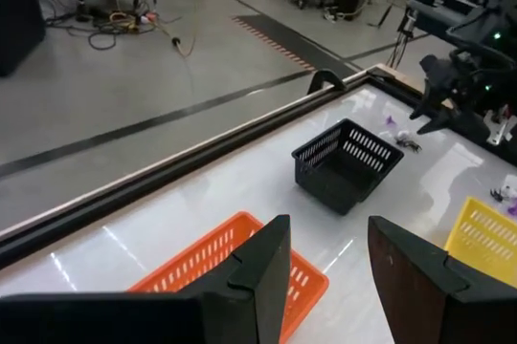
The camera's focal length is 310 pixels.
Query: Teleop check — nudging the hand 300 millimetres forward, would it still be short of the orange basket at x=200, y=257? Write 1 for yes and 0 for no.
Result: 0
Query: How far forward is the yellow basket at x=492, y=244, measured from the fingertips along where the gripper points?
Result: 282 millimetres
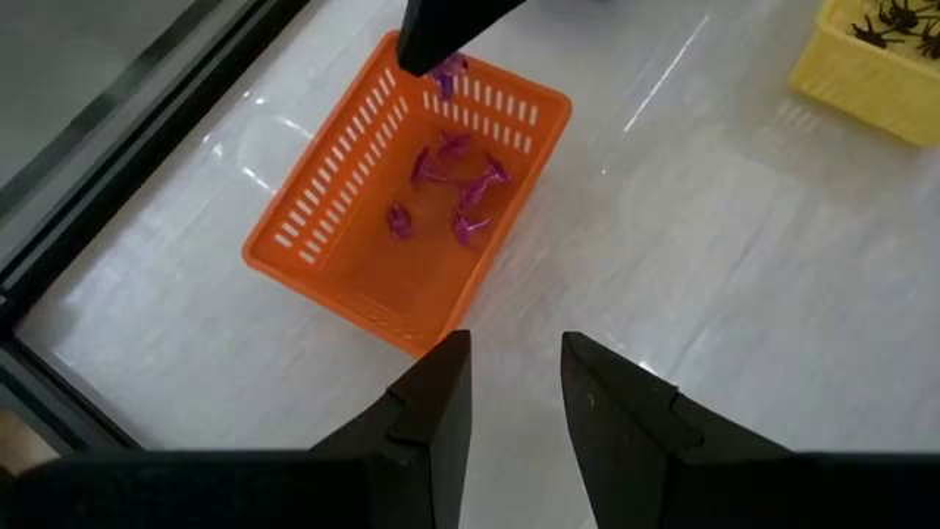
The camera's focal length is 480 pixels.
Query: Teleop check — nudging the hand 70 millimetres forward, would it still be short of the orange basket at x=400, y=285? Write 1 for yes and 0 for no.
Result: 1
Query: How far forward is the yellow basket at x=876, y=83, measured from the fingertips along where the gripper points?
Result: 183 millimetres
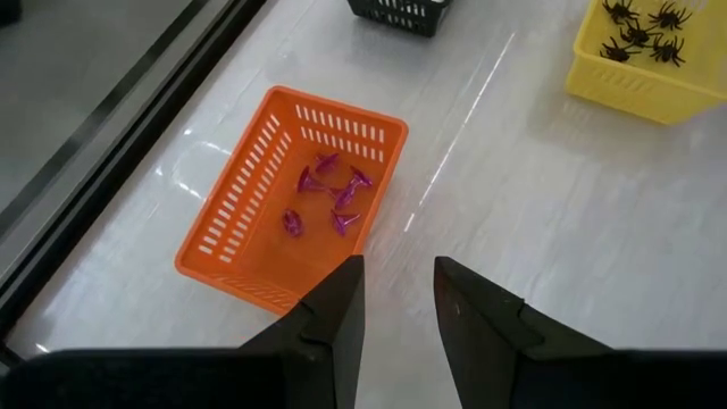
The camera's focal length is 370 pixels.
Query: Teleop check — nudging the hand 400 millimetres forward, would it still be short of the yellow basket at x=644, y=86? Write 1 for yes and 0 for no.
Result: 0
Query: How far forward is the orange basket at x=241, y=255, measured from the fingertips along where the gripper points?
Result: 165 millimetres
